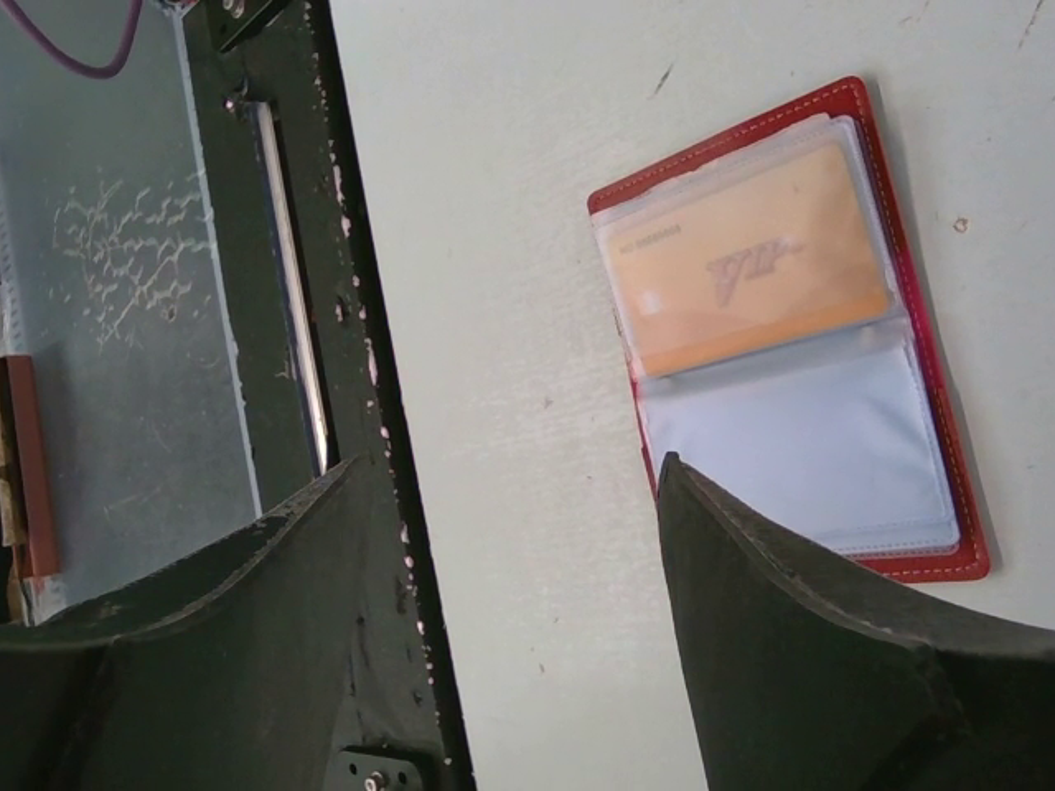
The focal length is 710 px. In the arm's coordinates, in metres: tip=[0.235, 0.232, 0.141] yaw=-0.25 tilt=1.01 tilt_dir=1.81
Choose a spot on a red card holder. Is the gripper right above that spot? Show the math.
Red card holder: pixel (841, 99)
Spot straight below the gripper: (724, 431)
Offset right in the image ≈ 0.035 m
Offset up in the image ≈ 0.108 m
Image right, in the arm's axes = (cos(yaw), sin(yaw)) = (cos(-0.25), sin(-0.25)) = (0.969, -0.247)
Image up, in the arm's axes = (-sin(yaw), cos(yaw)) = (0.247, 0.969)
Move = offset right * image right + offset up * image up = 0.035 * (0.969, -0.247) + 0.108 * (0.247, 0.969) = (0.061, 0.096) m
Target = tip + move = (0.235, 0.232) + (0.061, 0.096) = (0.296, 0.328) m
Distance to move = sqrt(0.061^2 + 0.096^2) = 0.114 m
Lined up (within 0.02 m)? 0.114 >= 0.02, so no
